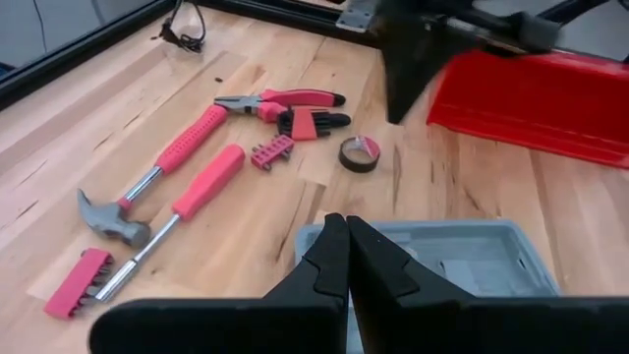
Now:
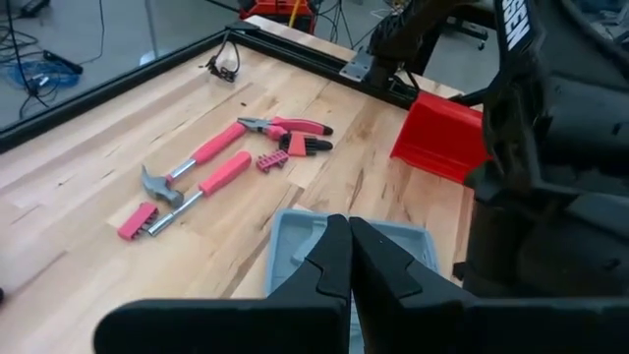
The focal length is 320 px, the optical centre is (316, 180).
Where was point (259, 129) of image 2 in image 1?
[248, 109]
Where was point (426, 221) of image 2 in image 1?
[499, 205]
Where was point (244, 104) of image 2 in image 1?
[219, 80]
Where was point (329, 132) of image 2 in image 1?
[341, 101]
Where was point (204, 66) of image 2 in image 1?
[159, 36]
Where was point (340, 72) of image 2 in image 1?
[337, 23]
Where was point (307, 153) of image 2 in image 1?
[318, 135]
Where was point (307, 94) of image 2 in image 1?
[300, 57]
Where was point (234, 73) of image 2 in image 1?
[200, 40]
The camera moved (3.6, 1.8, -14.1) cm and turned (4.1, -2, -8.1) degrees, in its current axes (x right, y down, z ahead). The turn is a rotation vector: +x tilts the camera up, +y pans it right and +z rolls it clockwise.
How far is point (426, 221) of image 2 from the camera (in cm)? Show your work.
In image 1: (499, 205)
Lens distortion: small
Without the rotation = (499, 205) rotated by (-4.1, 2, 8.1) degrees = (509, 256)
Disparity in x = 509 - 426 = 83 px
Pixels from centre = 509 - 316 = 193 px
Depth = (focal length * move right - pixels from centre * move ahead) / disparity = (320 * 3.6 - 193 * (-14.1)) / 83 = (1152 - (-2721.3)) / 83 = 3873.3 / 83 = 46.7 cm
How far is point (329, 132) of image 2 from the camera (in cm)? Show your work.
In image 1: (341, 101)
Lens distortion: small
Without the rotation = (341, 101) rotated by (-4.1, 2, 8.1) degrees = (361, 130)
Disparity in x = 361 - 329 = 32 px
Pixels from centre = 361 - 316 = 45 px
Depth = (focal length * move right - pixels from centre * move ahead) / disparity = (320 * 3.6 - 45 * (-14.1)) / 32 = (1152 - (-634.5)) / 32 = 1786.5 / 32 = 55.8 cm
